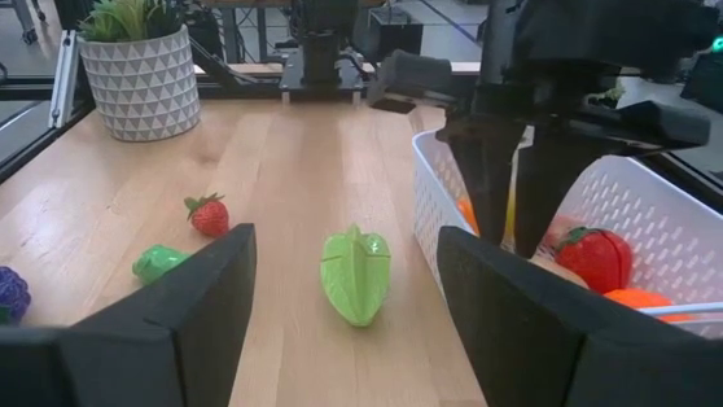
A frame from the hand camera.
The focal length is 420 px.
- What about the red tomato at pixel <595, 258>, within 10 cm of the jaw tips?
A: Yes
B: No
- B
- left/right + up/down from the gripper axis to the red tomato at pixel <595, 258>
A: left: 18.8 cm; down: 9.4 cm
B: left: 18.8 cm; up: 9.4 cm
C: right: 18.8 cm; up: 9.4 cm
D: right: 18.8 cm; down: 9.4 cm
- D
